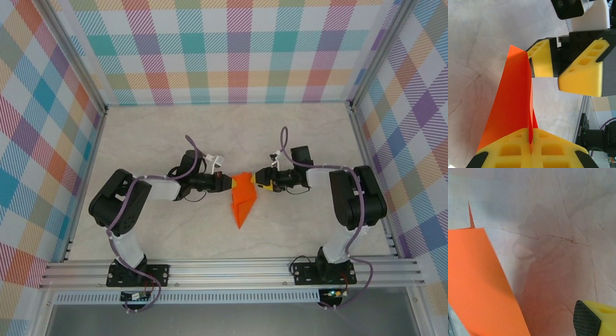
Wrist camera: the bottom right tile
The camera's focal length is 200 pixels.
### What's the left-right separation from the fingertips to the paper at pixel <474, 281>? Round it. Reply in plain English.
Roughly 2 cm to the left.

